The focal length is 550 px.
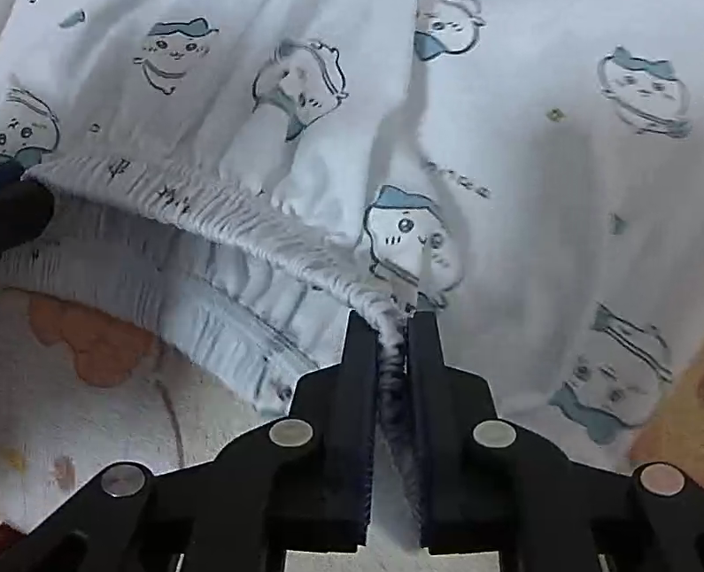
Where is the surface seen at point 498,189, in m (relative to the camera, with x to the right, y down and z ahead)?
(0.049, -0.032, 0.176)

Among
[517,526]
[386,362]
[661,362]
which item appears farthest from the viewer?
[661,362]

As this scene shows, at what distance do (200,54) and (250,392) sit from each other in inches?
5.21

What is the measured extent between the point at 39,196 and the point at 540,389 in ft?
0.559

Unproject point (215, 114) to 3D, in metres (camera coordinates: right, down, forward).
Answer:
(-0.051, -0.062, 0.190)

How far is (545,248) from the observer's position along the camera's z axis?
17.1cm

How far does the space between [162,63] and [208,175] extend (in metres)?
0.061

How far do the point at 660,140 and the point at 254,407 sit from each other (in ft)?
0.572

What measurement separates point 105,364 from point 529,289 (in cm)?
14.9

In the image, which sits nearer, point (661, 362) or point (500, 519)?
point (500, 519)

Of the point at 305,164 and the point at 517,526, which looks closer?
the point at 517,526

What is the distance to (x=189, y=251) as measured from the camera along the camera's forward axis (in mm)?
173

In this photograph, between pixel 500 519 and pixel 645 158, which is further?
pixel 645 158

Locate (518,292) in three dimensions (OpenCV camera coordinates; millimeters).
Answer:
(53, 3, 168)

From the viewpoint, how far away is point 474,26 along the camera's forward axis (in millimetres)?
193

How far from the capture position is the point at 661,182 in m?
0.174

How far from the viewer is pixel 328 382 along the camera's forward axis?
0.368 feet

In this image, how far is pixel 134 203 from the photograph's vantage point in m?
0.154

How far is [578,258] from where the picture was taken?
0.556 ft

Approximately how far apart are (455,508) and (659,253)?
0.134 metres

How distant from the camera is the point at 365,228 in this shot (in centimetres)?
17.1

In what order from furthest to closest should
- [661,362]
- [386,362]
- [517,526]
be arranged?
1. [661,362]
2. [386,362]
3. [517,526]

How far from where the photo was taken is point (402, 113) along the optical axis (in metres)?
0.183
